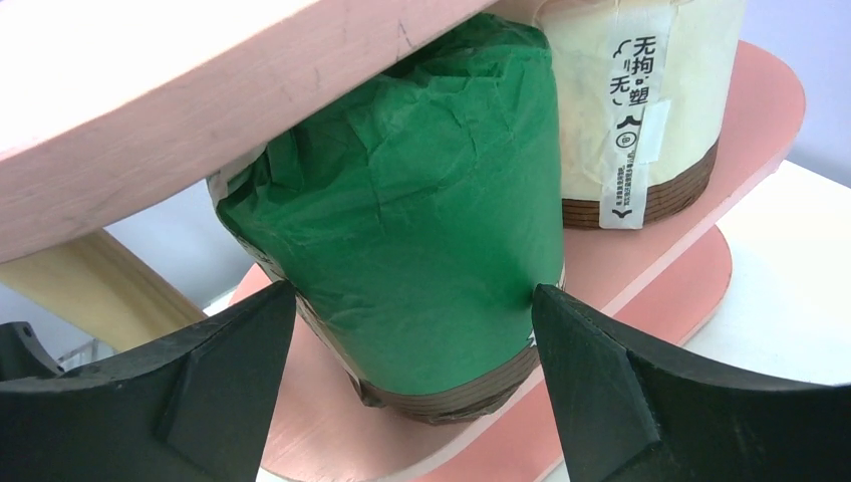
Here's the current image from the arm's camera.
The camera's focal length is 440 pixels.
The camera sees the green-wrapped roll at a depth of 10 cm.
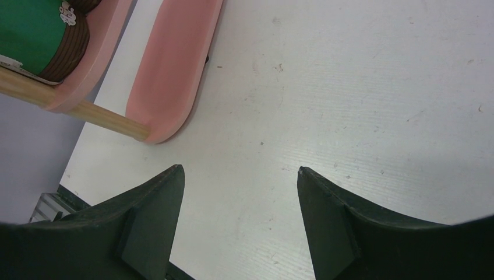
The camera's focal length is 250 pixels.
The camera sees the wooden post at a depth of 31 cm.
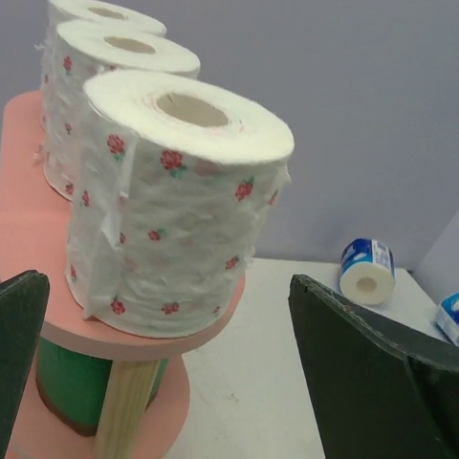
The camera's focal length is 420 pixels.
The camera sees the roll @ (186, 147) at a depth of 17 cm.
